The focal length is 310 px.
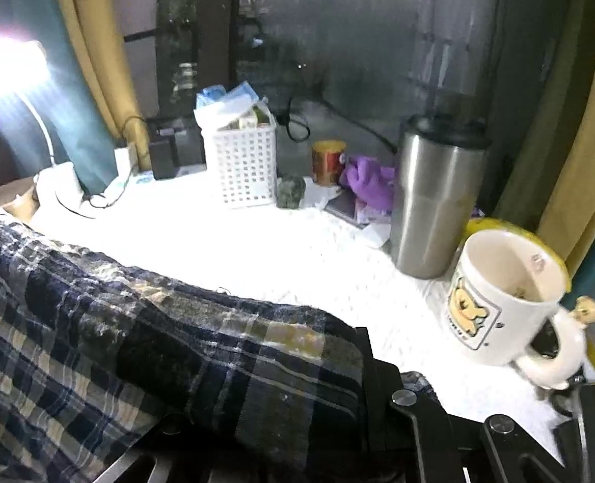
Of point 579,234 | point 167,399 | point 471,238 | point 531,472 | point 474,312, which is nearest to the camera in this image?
point 531,472

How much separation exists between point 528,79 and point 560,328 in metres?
0.489

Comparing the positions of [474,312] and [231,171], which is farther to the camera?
[231,171]

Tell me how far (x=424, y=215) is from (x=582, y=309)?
16.8 cm

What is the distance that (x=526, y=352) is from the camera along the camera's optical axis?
202mm

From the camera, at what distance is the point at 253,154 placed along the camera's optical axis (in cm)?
40.5

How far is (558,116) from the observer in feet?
1.246

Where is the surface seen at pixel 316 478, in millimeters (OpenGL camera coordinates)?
(3, -58, -62)

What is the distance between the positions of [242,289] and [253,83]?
343 millimetres

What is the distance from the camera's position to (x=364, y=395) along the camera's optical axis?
0.250ft

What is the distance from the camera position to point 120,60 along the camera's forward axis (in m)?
0.375

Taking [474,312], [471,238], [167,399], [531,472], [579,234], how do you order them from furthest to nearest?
1. [579,234]
2. [471,238]
3. [474,312]
4. [167,399]
5. [531,472]

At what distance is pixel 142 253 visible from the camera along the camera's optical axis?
36.3cm

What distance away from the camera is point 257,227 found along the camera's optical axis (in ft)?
1.317

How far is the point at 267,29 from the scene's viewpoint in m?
0.415

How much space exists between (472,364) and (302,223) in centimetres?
26.4

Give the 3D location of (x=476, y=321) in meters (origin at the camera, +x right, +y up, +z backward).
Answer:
(0.138, -0.062, -0.211)

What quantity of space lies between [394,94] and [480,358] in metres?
0.432

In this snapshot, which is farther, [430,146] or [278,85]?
[278,85]

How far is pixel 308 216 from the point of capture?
1.382 feet

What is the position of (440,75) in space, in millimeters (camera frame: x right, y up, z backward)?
(235, 292, -446)

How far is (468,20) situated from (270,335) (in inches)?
22.79

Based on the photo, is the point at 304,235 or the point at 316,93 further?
the point at 316,93
